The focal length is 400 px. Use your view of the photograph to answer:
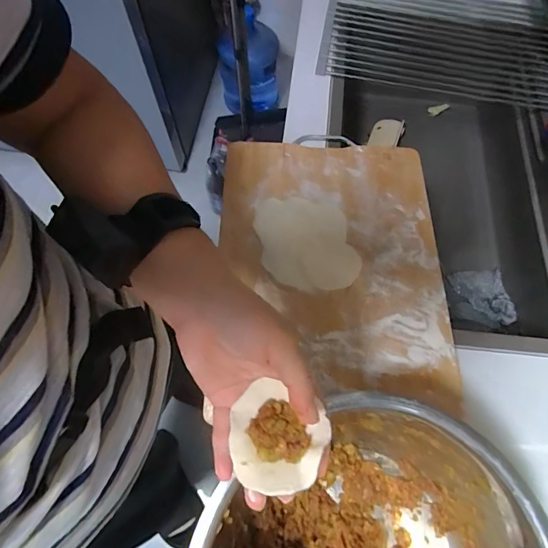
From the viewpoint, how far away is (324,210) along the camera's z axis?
1.810ft

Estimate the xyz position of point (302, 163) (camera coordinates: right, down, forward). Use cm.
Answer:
(4.4, -16.4, 57.9)

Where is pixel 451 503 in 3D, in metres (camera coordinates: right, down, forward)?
(0.186, 0.236, 0.421)

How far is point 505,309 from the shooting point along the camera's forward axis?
2.231 feet

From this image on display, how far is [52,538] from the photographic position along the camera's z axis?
0.334m

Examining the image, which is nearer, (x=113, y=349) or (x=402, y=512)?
(x=113, y=349)

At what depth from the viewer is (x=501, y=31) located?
0.696 m

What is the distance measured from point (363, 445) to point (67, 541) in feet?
0.928

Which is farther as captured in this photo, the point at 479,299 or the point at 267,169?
the point at 479,299

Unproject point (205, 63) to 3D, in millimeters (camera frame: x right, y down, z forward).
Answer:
(-243, -759, 1411)

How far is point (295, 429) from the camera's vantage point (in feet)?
0.893

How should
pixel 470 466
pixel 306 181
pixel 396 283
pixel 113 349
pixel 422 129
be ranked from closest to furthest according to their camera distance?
pixel 113 349 < pixel 470 466 < pixel 396 283 < pixel 306 181 < pixel 422 129

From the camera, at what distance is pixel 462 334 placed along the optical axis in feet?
1.698

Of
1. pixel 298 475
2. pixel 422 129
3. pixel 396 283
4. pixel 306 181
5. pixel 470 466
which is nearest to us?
pixel 298 475

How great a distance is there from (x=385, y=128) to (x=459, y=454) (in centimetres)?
69.2

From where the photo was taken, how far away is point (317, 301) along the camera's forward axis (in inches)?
19.62

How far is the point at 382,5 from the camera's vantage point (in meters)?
0.728

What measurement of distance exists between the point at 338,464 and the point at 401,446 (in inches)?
2.74

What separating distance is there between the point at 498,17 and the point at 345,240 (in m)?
0.568

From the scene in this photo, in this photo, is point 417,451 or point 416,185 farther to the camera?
point 416,185

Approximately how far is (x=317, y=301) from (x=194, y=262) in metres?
0.243

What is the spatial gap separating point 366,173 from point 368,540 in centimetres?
44.3

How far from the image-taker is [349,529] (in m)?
0.423
